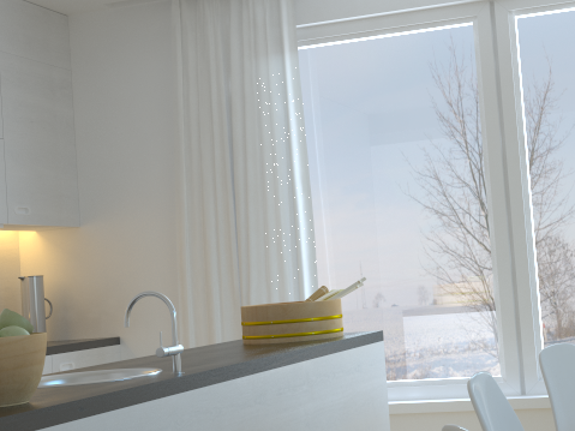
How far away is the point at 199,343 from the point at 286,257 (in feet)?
2.14

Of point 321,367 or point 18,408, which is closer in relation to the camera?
point 18,408

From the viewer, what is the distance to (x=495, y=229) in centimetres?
505

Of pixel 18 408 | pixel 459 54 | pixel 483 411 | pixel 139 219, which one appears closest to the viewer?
pixel 18 408

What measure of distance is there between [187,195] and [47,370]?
3.65 ft

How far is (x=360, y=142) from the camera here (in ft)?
17.6

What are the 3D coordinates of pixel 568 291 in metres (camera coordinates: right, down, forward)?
(1.33, 0.36, 4.94)

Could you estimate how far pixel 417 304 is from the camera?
17.2ft

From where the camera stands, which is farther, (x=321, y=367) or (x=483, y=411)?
(x=321, y=367)

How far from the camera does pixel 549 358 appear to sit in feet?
10.7

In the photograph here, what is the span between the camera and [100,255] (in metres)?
5.83

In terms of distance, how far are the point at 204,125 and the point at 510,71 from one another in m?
1.59

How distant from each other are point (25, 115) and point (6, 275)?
0.92m

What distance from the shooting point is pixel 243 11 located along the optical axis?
18.0 feet

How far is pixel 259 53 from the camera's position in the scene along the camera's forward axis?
541cm

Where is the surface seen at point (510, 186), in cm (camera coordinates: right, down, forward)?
(107, -14, 503)

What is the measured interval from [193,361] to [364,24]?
2.68 meters

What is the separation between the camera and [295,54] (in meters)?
5.40

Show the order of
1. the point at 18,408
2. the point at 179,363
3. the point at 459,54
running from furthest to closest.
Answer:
the point at 459,54, the point at 179,363, the point at 18,408

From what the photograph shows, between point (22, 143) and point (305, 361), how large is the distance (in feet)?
8.68

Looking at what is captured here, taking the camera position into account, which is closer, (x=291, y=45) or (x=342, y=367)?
(x=342, y=367)

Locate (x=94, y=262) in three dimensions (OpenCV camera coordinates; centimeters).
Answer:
(-102, 25, 584)

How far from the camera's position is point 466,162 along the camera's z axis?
515cm
